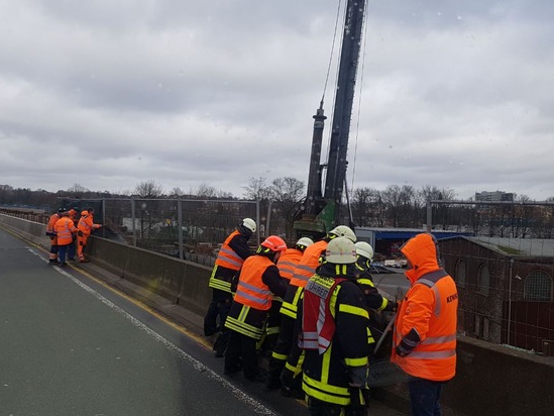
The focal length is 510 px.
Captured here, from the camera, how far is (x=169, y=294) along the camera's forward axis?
10399mm

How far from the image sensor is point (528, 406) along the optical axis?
4049 mm

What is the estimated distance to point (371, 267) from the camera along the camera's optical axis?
6813 mm

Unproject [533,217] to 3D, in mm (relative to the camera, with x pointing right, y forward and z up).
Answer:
(2891, 5740, -108)

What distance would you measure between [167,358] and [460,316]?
3911mm

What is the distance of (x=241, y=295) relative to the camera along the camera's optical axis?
6.21 meters

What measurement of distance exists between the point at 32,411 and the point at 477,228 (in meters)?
5.26

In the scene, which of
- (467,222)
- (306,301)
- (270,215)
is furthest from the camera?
(270,215)

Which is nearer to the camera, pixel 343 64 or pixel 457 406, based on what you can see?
pixel 457 406

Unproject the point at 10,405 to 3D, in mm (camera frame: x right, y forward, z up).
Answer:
(-2718, 5171, -2012)

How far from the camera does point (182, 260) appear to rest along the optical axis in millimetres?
11119

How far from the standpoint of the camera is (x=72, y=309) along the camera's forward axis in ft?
31.9

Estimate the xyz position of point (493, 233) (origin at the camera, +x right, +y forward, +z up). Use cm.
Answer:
(255, 597, -30)

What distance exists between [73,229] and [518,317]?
1395 cm

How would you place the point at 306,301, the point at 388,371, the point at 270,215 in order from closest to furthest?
1. the point at 306,301
2. the point at 388,371
3. the point at 270,215

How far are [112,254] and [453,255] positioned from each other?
438 inches

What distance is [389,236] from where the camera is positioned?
805 centimetres

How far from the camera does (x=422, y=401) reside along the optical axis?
3.88 m

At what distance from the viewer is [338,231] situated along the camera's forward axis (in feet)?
17.7

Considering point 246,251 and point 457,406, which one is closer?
point 457,406

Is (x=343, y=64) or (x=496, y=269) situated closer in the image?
(x=496, y=269)

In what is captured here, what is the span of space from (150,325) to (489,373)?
589 centimetres

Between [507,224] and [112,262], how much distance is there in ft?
37.9
